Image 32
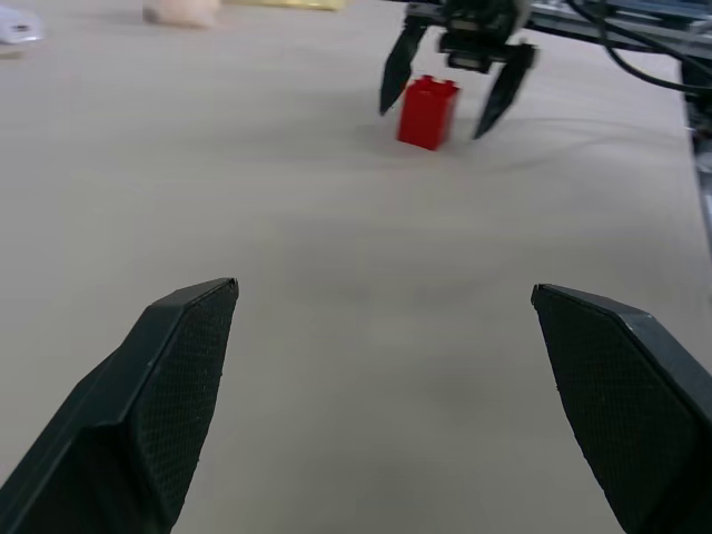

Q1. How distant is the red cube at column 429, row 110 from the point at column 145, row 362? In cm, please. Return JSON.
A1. {"value_cm": 28.1}

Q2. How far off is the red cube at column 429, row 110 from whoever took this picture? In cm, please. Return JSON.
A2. {"value_cm": 30.2}

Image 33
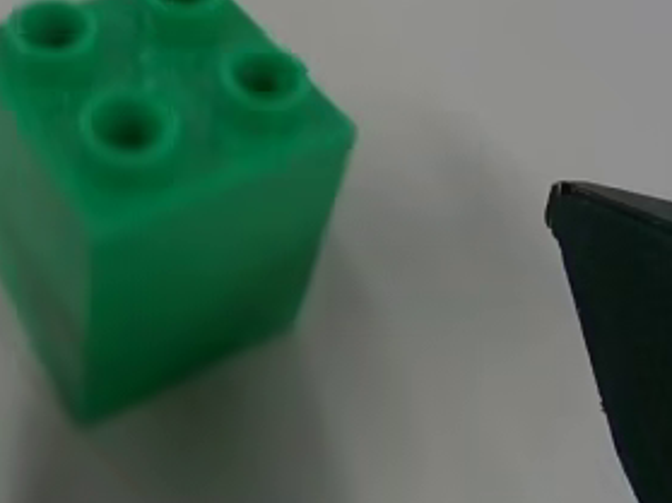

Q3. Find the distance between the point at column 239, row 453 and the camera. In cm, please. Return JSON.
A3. {"value_cm": 11.4}

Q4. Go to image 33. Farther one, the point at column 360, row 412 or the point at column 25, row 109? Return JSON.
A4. {"value": "point at column 360, row 412"}

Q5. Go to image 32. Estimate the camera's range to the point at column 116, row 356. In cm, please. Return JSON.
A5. {"value_cm": 6.6}

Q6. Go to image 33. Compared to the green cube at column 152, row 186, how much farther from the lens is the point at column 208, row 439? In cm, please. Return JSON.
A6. {"value_cm": 2.3}

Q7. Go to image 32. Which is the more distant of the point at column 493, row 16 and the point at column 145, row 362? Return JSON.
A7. {"value": "point at column 493, row 16"}

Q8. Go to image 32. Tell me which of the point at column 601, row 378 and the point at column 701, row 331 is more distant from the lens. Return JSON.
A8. {"value": "point at column 701, row 331"}

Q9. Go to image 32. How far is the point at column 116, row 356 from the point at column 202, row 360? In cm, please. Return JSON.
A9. {"value_cm": 1.6}

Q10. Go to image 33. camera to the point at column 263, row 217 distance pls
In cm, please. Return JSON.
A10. {"value_cm": 10.2}

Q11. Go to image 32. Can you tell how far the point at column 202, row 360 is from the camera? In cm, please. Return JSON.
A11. {"value_cm": 7.9}

